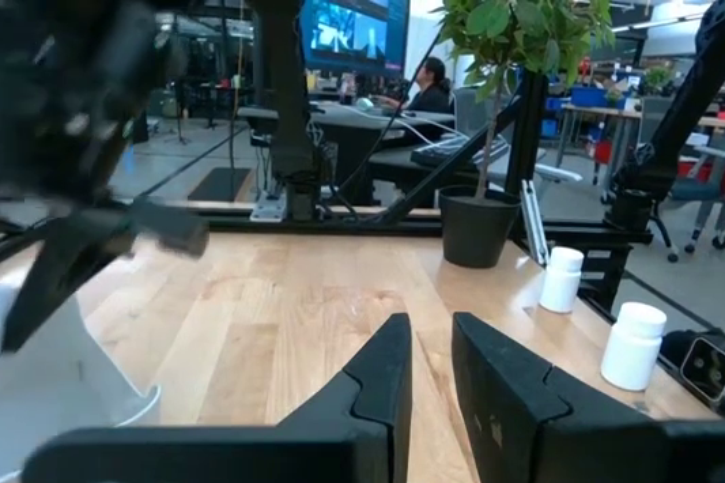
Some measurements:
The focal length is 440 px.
[INFO] the bottle seen at [633, 347] in-plane fingertip correction: 0.205 metres to the right; 0.155 metres down
[INFO] fingertip plane to the white cap seen at [642, 319]: 0.238 metres
[INFO] camera-to-bottle seen at [633, 347] distance: 0.383 metres
[INFO] the white cap seen at [642, 319] side relative to gripper (left/right): right
